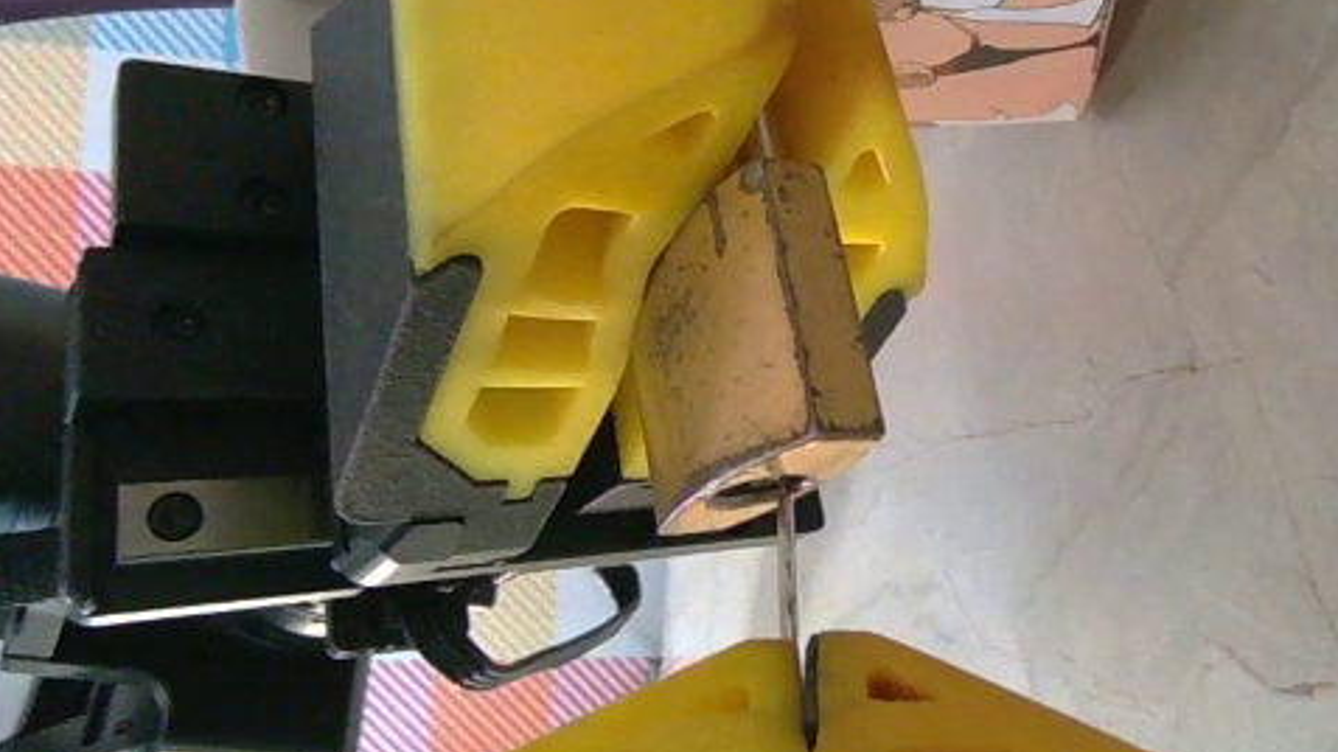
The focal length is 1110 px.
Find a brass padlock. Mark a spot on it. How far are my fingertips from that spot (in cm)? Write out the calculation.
Where the fingertips would meet: at (809, 697), depth ≈ 9.3 cm
Brass padlock: at (753, 368), depth ≈ 9.4 cm
Ahead = object depth - fingertip depth = 9.4 - 9.3 = 0.1 cm
Right of the fingertips ≈ -0.5 cm
Down from the fingertips ≈ -2.8 cm
Straight-line distance = √(ahead² + right² + down²) = √(0.1² + (-0.5)² + (-2.8)²) = 2.8 cm
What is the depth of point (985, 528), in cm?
26.7
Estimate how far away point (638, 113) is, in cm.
9.1
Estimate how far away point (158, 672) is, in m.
0.22
